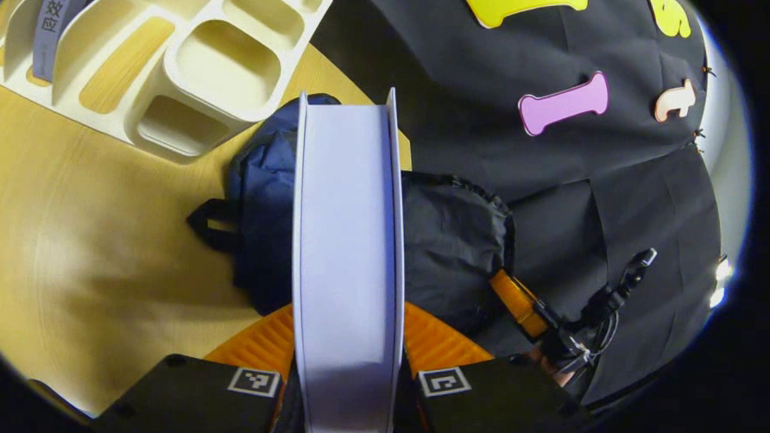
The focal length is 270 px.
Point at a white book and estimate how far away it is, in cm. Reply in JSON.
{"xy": [349, 229], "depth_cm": 10.0}
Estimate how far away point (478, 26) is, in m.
0.40
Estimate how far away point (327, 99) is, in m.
0.48
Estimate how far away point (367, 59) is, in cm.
53.2
